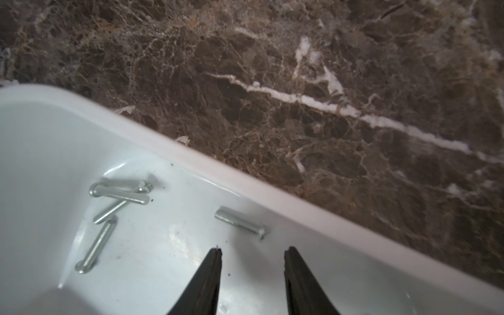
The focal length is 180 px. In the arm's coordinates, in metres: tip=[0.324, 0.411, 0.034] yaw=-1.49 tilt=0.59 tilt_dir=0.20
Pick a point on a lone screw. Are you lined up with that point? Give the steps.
Lone screw: at (241, 222)
Going straight down, the gripper lands at: (252, 247)
Gap right in the image ~ -0.007 m
Gap up in the image ~ 0.014 m
Image right, in the arm's axes = (cos(yaw), sin(yaw)) = (cos(-1.49), sin(-1.49)) = (0.081, -0.997)
Image up, in the arm's axes = (-sin(yaw), cos(yaw)) = (0.997, 0.081)
Move = gap right * image right + gap up * image up = -0.007 * (0.081, -0.997) + 0.014 * (0.997, 0.081) = (0.013, 0.008) m
Target = tip + move = (0.324, 0.411) + (0.013, 0.008) = (0.337, 0.419) m
Distance to move = sqrt(0.013**2 + 0.008**2) = 0.015 m
Lined up (within 0.02 m)? 0.015 < 0.02, so yes
